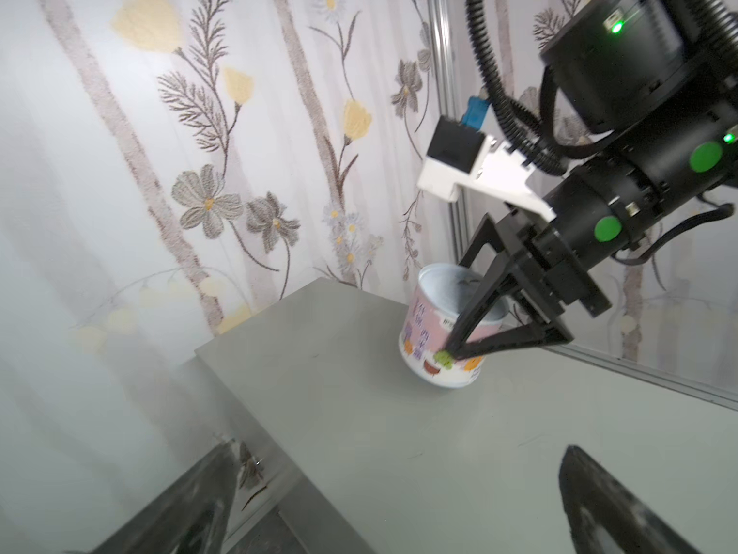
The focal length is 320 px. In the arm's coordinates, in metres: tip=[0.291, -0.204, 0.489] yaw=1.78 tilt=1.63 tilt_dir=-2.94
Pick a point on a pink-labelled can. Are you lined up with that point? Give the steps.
Pink-labelled can: at (428, 335)
Going straight down, the gripper lands: below the image
Error right in the image ≈ 0.017 m
Error up in the image ≈ 0.137 m
Image right, in the arm's axes = (cos(yaw), sin(yaw)) = (cos(1.78), sin(1.78)) = (-0.208, 0.978)
Image up, in the arm's axes = (-sin(yaw), cos(yaw)) = (-0.978, -0.208)
Move = error right * image right + error up * image up = 0.017 * (-0.208, 0.978) + 0.137 * (-0.978, -0.208) = (-0.138, -0.012) m
New position = tip + move = (0.291, -0.204) + (-0.138, -0.012) = (0.153, -0.216) m
Length of the move = sqrt((-0.138)^2 + (-0.012)^2) = 0.139 m
Lined up (within 0.02 m)? 0.139 >= 0.02, so no
